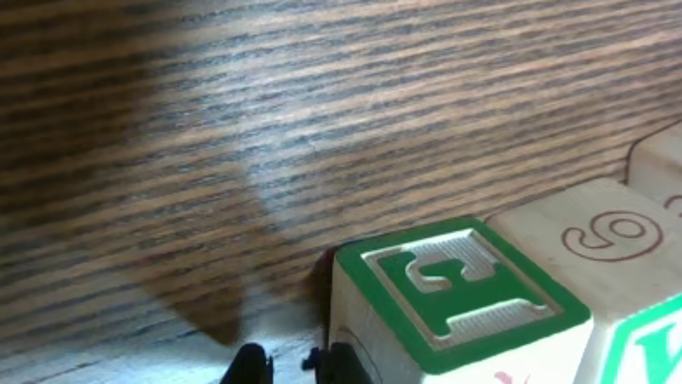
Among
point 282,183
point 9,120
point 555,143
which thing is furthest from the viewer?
point 555,143

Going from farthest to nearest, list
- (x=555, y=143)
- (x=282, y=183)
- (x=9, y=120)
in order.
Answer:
1. (x=555, y=143)
2. (x=282, y=183)
3. (x=9, y=120)

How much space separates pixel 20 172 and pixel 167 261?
25 millimetres

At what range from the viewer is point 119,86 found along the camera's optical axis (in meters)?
0.068

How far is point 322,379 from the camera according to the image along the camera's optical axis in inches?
3.36

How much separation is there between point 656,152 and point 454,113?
48mm

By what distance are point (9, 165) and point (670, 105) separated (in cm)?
11.8

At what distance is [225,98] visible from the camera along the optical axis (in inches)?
2.96

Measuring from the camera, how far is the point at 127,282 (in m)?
0.083

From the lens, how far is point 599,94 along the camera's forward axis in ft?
0.349

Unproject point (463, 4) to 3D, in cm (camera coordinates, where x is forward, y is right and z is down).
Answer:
(8.4, 1.8, -2.8)

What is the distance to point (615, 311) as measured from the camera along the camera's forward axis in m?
0.091

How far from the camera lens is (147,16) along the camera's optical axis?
2.58 inches

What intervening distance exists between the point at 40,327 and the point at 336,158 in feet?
0.167

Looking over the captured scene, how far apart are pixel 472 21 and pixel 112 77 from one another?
0.174 ft

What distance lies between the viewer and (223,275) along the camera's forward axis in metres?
0.090

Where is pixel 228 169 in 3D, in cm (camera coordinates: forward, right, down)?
(8.1, -1.6, -0.3)

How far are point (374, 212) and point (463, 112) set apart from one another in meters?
0.022

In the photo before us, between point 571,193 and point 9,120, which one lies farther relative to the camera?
point 571,193

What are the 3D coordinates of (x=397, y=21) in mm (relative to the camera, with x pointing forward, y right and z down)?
(81, 8, -24)

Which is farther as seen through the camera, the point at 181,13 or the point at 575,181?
the point at 575,181

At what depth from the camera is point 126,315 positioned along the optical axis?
86 millimetres
